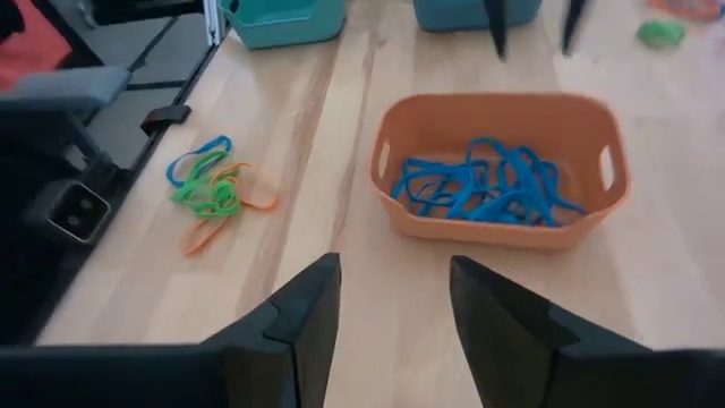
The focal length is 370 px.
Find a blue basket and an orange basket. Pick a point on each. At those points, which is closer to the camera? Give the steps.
Blue basket: at (273, 23), depth ≈ 44.4 cm
Orange basket: at (562, 124), depth ≈ 26.5 cm
Comparison: 26.5 < 44.4
Closer: orange basket
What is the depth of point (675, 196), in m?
0.257
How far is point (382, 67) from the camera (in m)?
0.413
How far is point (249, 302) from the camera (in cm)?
26.9
